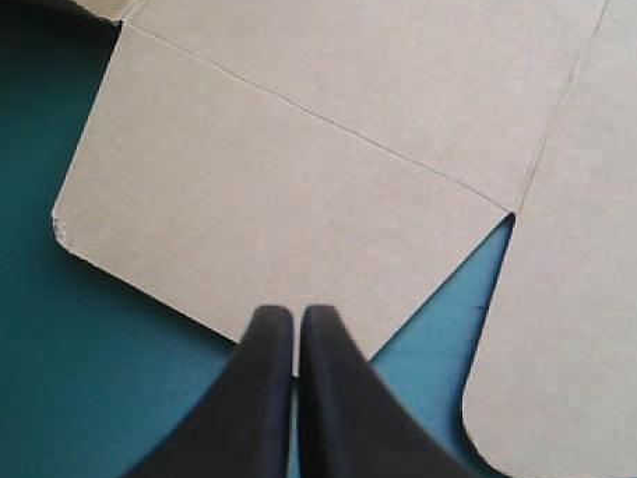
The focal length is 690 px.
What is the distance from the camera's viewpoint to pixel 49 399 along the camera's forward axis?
239 mm

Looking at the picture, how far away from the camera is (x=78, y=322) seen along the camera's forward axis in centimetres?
25.1

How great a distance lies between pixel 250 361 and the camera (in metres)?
0.098

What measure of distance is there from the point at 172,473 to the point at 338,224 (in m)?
0.203

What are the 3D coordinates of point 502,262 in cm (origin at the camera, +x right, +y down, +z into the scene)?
(7.0, 0.8, 27.0)

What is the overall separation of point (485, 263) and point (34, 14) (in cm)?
22.7

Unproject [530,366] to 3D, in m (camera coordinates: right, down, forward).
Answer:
(0.074, 0.045, 0.254)

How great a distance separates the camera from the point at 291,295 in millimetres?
259

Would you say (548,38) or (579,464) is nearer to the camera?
(579,464)

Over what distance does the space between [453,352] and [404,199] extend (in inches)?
2.47

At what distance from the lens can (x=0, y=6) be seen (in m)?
0.307

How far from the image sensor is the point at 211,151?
0.282m

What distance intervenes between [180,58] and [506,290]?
0.554ft

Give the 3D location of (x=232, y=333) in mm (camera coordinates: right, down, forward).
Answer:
(-31, 34, 251)

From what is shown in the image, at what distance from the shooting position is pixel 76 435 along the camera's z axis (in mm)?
235

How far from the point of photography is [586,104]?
0.305 meters

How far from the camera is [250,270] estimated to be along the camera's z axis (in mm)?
262

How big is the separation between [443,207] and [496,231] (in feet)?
0.073

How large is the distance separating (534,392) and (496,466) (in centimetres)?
2.9
